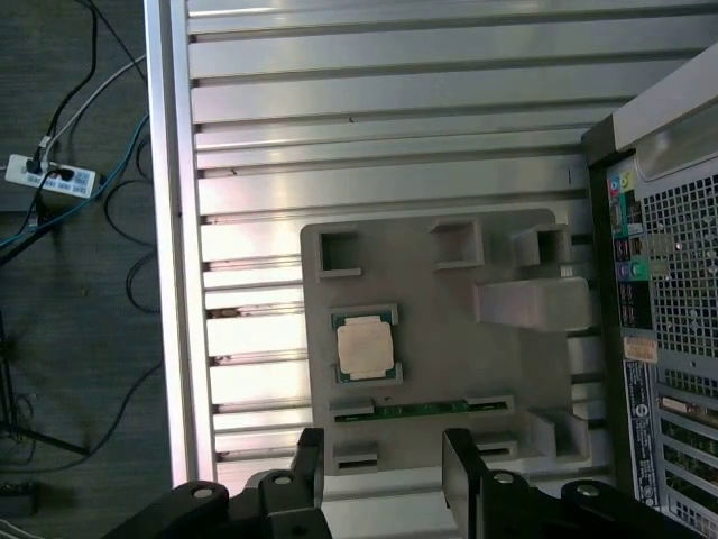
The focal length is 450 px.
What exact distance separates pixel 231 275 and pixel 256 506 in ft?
0.95

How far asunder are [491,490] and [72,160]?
1421 mm

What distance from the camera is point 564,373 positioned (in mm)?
372

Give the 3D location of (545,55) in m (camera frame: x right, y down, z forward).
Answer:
(0.167, -0.195, 0.390)

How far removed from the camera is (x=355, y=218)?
38.0 centimetres

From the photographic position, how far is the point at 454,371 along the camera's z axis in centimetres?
37.0

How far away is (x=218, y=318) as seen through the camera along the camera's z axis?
0.38 metres

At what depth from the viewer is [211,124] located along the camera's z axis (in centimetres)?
38.1

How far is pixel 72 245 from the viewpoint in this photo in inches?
46.86

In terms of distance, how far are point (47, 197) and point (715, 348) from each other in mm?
1425

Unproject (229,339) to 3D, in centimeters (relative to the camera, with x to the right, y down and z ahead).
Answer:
(-10.7, 5.3, 37.3)

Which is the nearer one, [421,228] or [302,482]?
[302,482]

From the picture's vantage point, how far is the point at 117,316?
1187mm

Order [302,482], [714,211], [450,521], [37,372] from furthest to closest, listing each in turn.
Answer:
1. [37,372]
2. [450,521]
3. [714,211]
4. [302,482]

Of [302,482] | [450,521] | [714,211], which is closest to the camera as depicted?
[302,482]

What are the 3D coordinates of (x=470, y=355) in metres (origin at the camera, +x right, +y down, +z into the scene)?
(0.095, 0.066, 0.371)

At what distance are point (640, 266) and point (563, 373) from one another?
10.5 centimetres

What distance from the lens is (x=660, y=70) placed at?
0.39m

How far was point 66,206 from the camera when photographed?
46.84 inches

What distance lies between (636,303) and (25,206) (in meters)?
1.39

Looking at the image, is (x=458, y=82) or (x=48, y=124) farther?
(x=48, y=124)

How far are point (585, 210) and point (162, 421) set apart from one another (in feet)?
3.81

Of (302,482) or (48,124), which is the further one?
(48,124)
